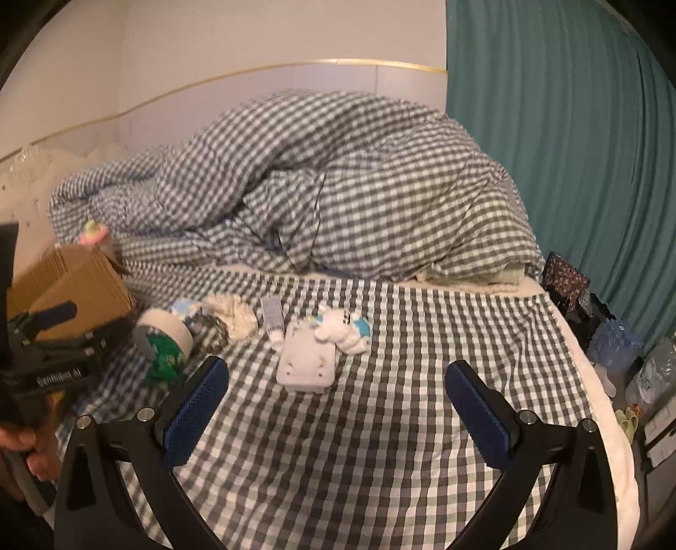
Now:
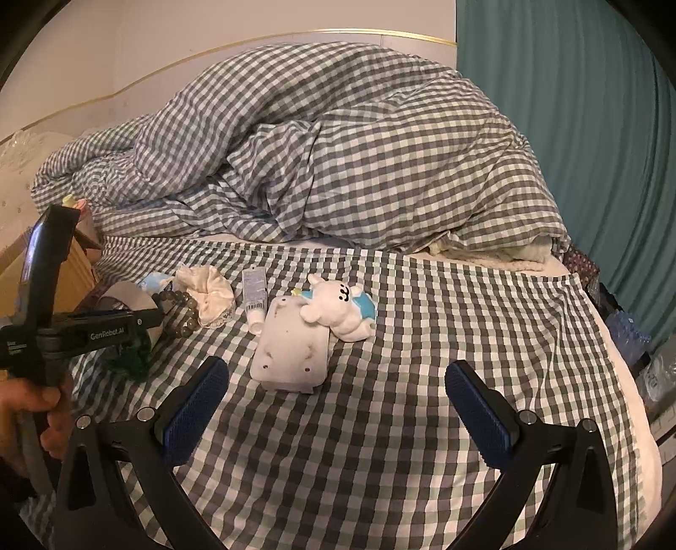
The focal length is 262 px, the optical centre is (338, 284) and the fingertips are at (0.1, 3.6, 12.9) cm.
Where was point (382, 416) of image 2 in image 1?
[377, 408]
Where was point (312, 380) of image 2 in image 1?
[323, 382]
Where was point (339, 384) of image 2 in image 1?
[344, 385]
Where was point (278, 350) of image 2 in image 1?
[297, 361]
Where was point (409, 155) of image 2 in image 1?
[397, 201]
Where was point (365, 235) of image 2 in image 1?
[362, 269]
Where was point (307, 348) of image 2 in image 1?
[320, 359]
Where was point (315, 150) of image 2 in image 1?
[321, 198]
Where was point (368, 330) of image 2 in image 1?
[365, 346]
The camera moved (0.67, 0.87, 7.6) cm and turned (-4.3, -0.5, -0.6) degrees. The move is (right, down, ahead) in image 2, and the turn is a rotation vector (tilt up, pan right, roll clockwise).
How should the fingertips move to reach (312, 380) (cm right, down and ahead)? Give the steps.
In image 1: (323, 382)
Lens distortion: too large to triangulate
Estimated depth ≈ 19.8 cm
Right of the camera ≈ -2.1 cm
Down from the camera ≈ 7.6 cm
From the fingertips = (right, down, depth) - fingertips = (-2.1, 7.6, 19.8) - (0.1, 3.6, 12.9) = (-2.2, 4.0, 6.9) cm
Would the fingertips close on that exact spot? no
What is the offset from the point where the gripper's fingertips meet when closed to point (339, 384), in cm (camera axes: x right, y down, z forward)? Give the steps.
In image 1: (344, 385)
Lens distortion: too large to triangulate
Estimated depth ≈ 20.7 cm
Right of the camera ≈ 0.0 cm
Down from the camera ≈ 8.3 cm
From the fingertips = (right, down, depth) - fingertips = (0.0, 8.3, 20.7) - (0.1, 3.6, 12.9) = (-0.1, 4.7, 7.8) cm
Would the fingertips close on that exact spot? no
